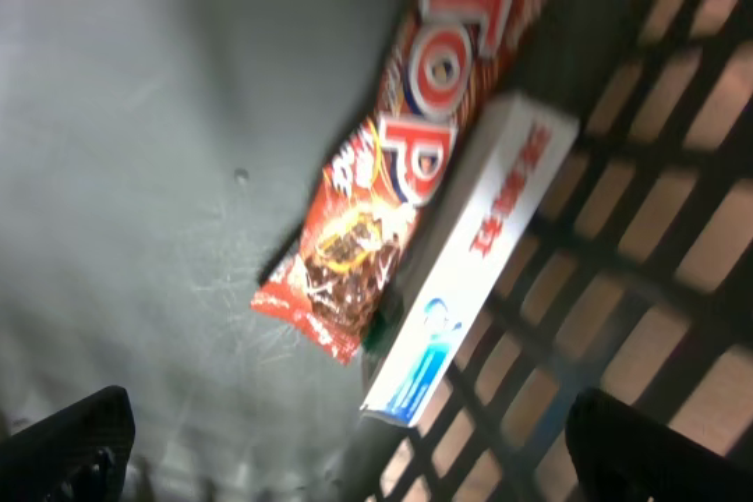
Question: Given the gripper's current pointing direction, how far ahead of the fingertips is the red snack packet seen at <367, 209> in mm? A rough figure will do. Reply in plain English.
Answer: Looking down the gripper's axis, the fingertips are behind the red snack packet seen at <367, 209> by 104 mm.

Question: Please state the horizontal and vertical adjustment that aligns the gripper's axis with the red snack packet seen at <367, 209>. Measure in mm. A rough figure will do. Reply in plain English.
Answer: Aiming the tool tip at the red snack packet seen at <367, 209> without moving forward requires 8 mm to the right and 6 mm up.

Question: How far are the fingers' ends from the long white box seen at <478, 251> in mm? A rough figure will do. Reply in plain English.
Answer: The Euclidean distance from the gripper fingertips to the long white box seen at <478, 251> is 84 mm.

